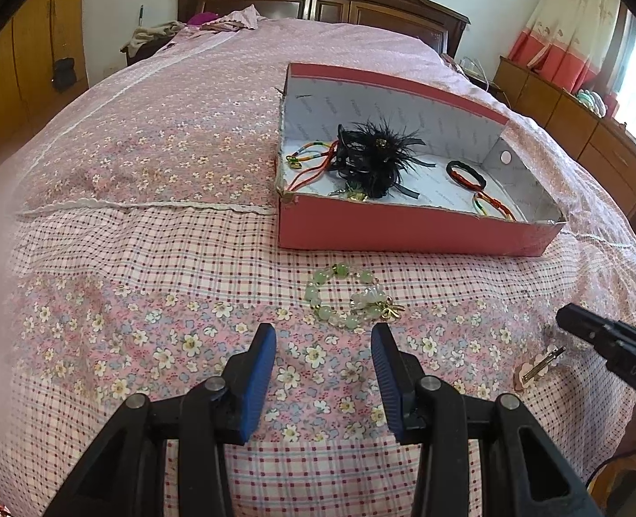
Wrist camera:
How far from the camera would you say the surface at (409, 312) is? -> 16.3 cm
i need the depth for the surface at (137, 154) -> 21.9 cm
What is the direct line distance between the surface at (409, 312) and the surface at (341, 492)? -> 11.3 cm
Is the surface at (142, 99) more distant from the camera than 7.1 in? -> yes
